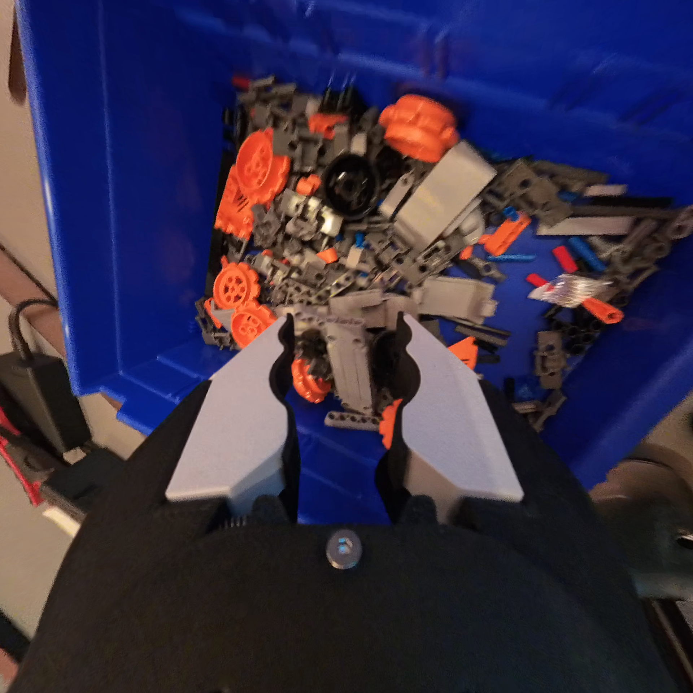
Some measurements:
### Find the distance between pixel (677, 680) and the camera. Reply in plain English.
Pixel (677, 680) appears at a camera distance of 8.3 inches.

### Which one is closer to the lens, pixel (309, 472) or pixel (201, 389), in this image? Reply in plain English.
Of pixel (201, 389) and pixel (309, 472), the one nearer the lens is pixel (201, 389).

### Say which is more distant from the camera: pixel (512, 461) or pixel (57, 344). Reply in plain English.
Between pixel (512, 461) and pixel (57, 344), the greater distance from the camera belongs to pixel (57, 344).

